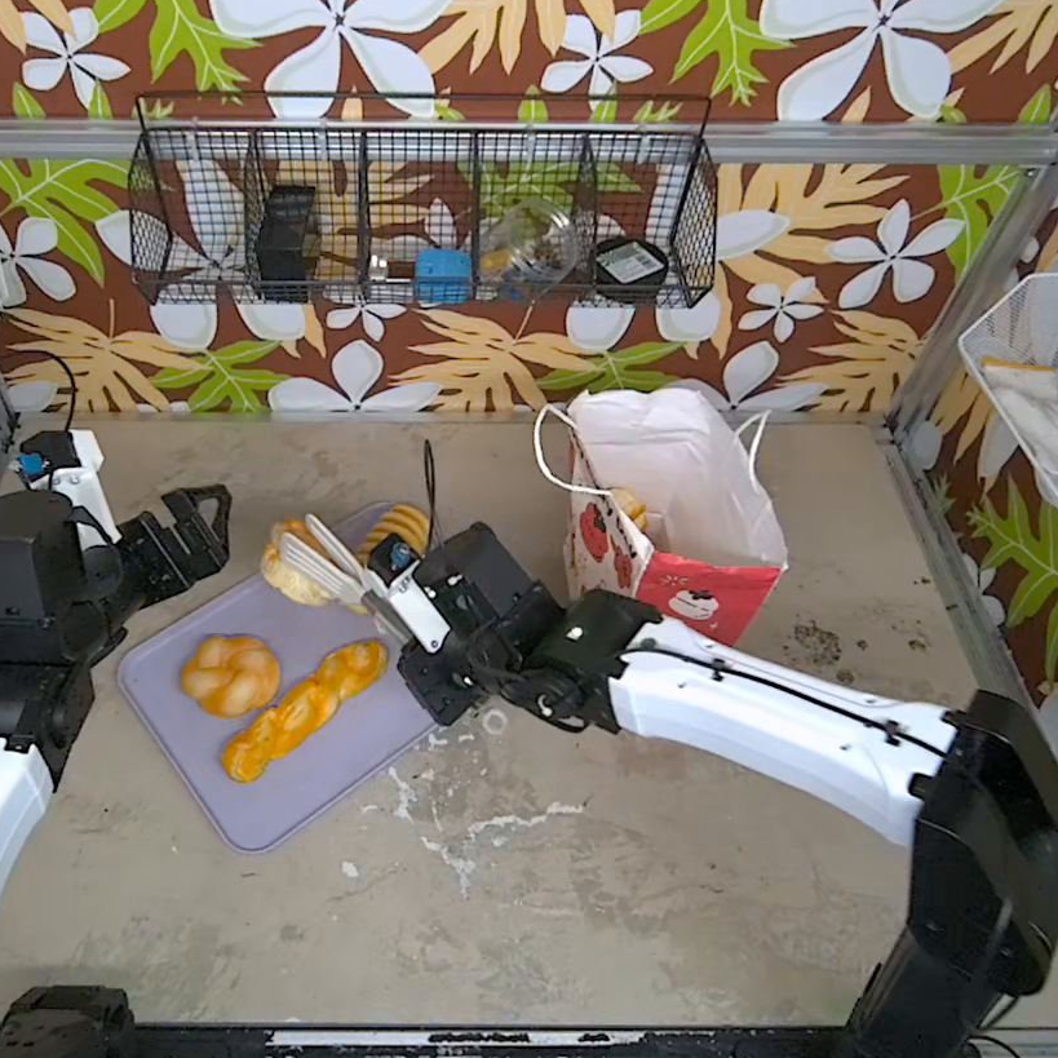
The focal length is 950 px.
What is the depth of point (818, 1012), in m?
0.804
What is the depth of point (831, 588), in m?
1.073
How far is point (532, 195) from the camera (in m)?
0.991
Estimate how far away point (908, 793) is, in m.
0.463
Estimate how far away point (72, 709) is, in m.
0.566
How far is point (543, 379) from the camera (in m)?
1.236
